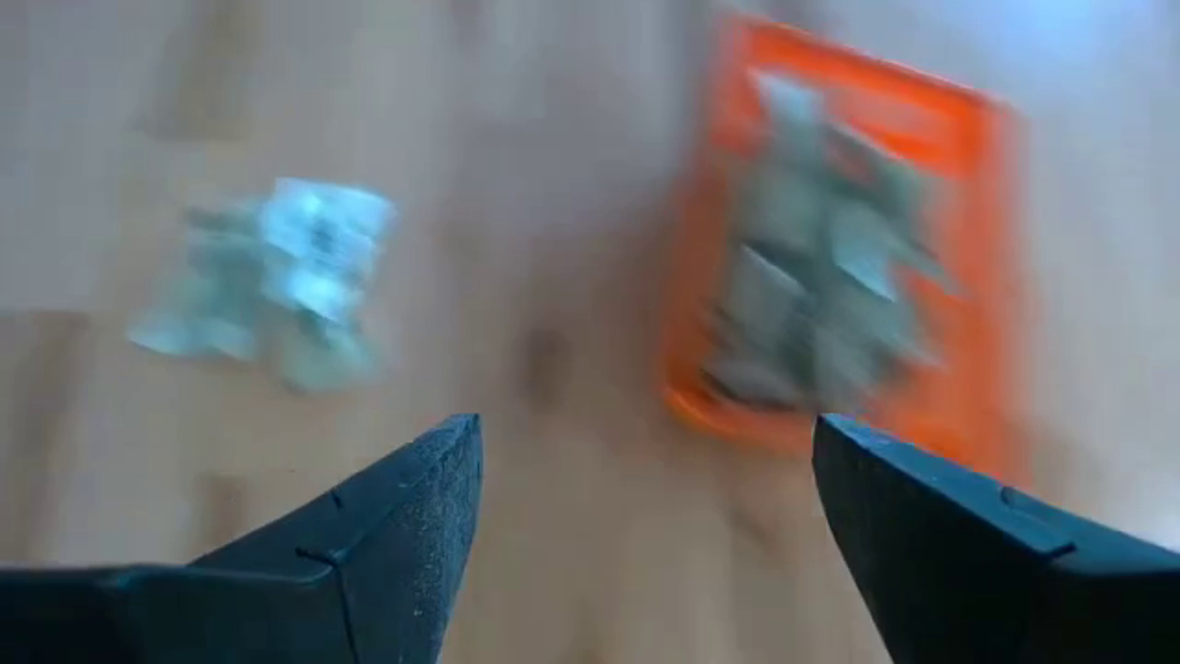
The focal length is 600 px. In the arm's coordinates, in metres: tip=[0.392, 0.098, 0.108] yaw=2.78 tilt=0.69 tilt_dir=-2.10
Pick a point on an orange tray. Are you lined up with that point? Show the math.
Orange tray: at (928, 118)
Where the gripper would land, going straight down: (583, 484)
Offset right in the image ≈ 0.133 m
Offset up in the image ≈ 0.141 m
Image right, in the arm's axes = (cos(yaw), sin(yaw)) = (cos(2.78), sin(2.78)) = (-0.935, 0.354)
Image up, in the arm's axes = (-sin(yaw), cos(yaw)) = (-0.354, -0.935)
Move = offset right · image right + offset up · image up = 0.133 · (-0.935, 0.354) + 0.141 · (-0.354, -0.935) = (-0.174, -0.085) m
Target = tip + move = (0.392, 0.098) + (-0.174, -0.085) = (0.218, 0.013) m
Length of the move = √((-0.174)² + (-0.085)²) = 0.194 m
Lined up (within 0.02 m)? 0.194 ≥ 0.02, so no
